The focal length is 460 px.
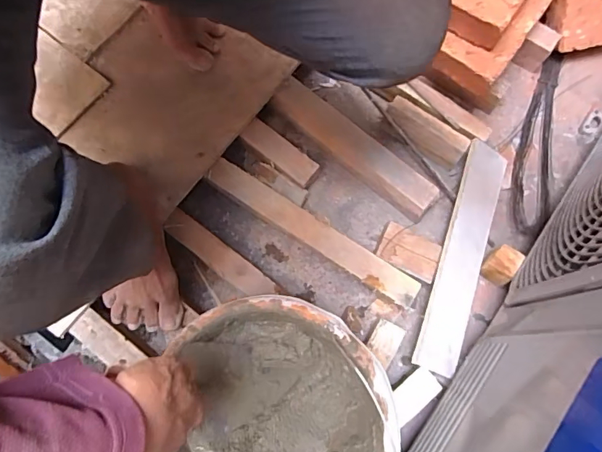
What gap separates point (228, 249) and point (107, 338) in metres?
0.193

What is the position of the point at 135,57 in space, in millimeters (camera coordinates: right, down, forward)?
(-248, -252, 695)

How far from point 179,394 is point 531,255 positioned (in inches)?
18.91

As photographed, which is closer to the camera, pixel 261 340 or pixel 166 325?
pixel 261 340

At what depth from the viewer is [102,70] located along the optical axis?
68.3 centimetres

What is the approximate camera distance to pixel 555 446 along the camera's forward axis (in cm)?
29.5

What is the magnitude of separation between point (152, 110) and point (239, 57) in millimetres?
151

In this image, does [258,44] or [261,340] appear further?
[258,44]

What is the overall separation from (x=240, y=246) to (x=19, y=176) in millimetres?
487

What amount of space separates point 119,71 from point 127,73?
12mm

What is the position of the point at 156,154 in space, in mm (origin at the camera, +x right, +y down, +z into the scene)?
(-206, -103, 664)

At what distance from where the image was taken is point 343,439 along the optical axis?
1.896 ft

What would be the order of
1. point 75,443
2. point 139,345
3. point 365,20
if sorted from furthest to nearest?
point 139,345, point 365,20, point 75,443

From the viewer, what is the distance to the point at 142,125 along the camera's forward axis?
67.2 centimetres

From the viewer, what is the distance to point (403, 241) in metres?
0.647

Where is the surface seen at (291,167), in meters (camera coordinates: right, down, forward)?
(-0.014, -0.083, 0.657)

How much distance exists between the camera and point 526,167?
27.68 inches

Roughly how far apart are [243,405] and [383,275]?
0.245 metres

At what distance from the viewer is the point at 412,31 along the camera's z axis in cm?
38.4

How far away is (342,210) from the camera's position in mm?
699

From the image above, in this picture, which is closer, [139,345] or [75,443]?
[75,443]

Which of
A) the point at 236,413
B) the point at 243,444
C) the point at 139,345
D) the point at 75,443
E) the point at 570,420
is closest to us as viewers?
the point at 75,443

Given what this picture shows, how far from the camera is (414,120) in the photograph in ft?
2.238
